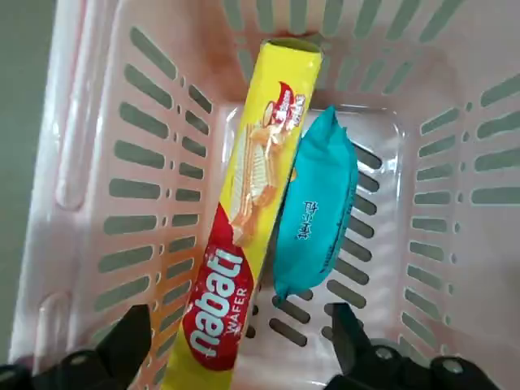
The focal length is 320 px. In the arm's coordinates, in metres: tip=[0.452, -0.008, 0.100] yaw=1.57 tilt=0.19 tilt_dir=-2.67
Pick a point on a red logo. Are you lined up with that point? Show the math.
Red logo: pixel (218, 305)
Spot straight below the gripper: (244, 305)
Offset right in the picture: about -0.013 m
Offset up in the picture: about 0.000 m
Picture right, in the arm's axes = (cos(yaw), sin(yaw)) = (cos(1.57), sin(1.57)) = (0.001, 1.000)
Picture up, in the arm's axes = (-sin(yaw), cos(yaw)) = (-1.000, 0.001)
Move = offset right * picture right + offset up * picture up = -0.013 * (0.001, 1.000) + 0.000 * (-1.000, 0.001) = (0.000, -0.013) m
Target = tip + move = (0.452, -0.008) + (0.000, -0.013) = (0.452, -0.021) m
Length of the move = sqrt(0.000^2 + (-0.013)^2) = 0.013 m
Lined up (within 0.02 m)? 0.013 < 0.02, so yes
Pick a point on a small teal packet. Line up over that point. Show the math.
Small teal packet: pixel (316, 214)
Spot straight below the gripper: (244, 305)
Offset right in the picture: about 0.040 m
Offset up in the picture: about 0.045 m
Picture right, in the arm's axes = (cos(yaw), sin(yaw)) = (cos(1.57), sin(1.57)) = (0.001, 1.000)
Picture up, in the arm's axes = (-sin(yaw), cos(yaw)) = (-1.000, 0.001)
Move = offset right * picture right + offset up * picture up = 0.040 * (0.001, 1.000) + 0.045 * (-1.000, 0.001) = (-0.045, 0.040) m
Target = tip + move = (0.452, -0.008) + (-0.045, 0.040) = (0.407, 0.032) m
Length of the move = sqrt((-0.045)^2 + 0.040^2) = 0.060 m
Lined up before the move (within 0.02 m)? 0.060 >= 0.02, so no
